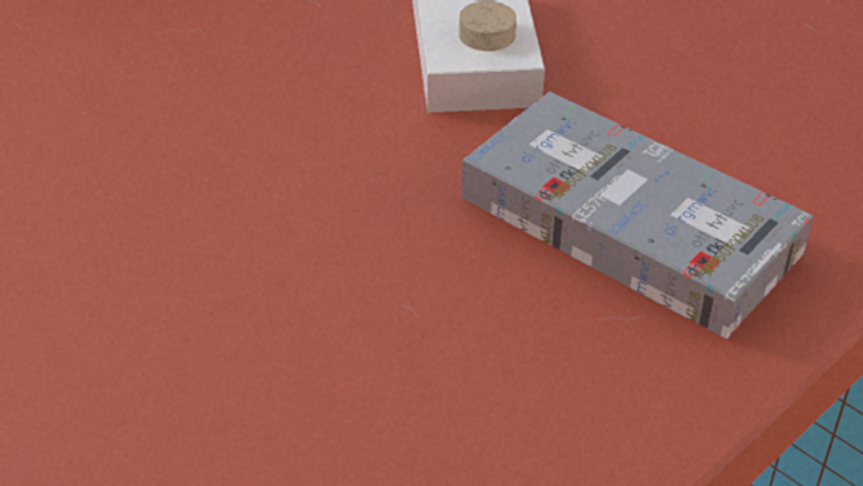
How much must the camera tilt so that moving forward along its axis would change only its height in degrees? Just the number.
47
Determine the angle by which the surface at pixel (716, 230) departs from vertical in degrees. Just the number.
90
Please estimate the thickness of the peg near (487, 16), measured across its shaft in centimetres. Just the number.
2
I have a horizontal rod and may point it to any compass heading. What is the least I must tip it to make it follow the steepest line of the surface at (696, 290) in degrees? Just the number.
90
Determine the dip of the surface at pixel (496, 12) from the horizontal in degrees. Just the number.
0
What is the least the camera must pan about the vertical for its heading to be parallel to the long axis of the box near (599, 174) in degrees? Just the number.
51
